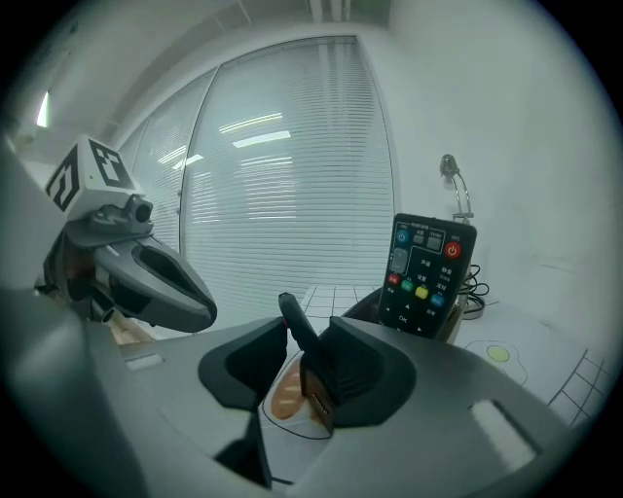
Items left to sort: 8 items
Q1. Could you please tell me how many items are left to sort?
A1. There are 8 items left to sort.

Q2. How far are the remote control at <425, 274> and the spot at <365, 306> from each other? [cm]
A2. 11.1 centimeters

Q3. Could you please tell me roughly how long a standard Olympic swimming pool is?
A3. An Olympic swimming pool is 50 metres long.

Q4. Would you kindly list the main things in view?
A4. Gripper jaws, another gripper with a marker cube, a remote, a lamp, window blinds, and a printed table surface

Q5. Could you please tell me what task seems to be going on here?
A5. Tabletop manipulation with a gripper

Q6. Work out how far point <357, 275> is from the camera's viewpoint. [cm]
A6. 55.6 centimeters

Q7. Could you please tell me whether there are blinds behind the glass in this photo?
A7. Yes

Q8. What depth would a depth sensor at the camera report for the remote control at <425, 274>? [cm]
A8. 7.1 centimeters

